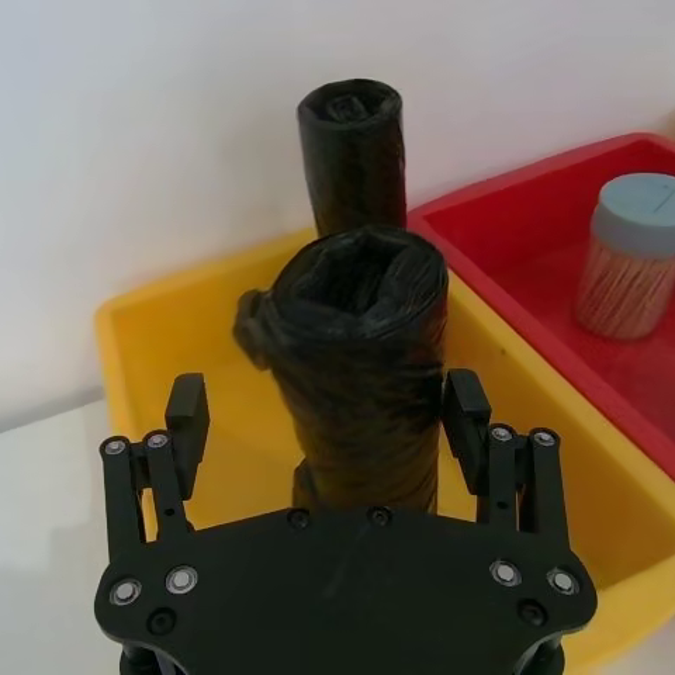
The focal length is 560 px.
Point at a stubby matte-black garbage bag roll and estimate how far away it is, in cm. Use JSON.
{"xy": [345, 329], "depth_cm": 12.6}
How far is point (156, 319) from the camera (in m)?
0.31
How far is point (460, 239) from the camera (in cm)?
34.9
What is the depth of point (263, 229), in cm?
32.4
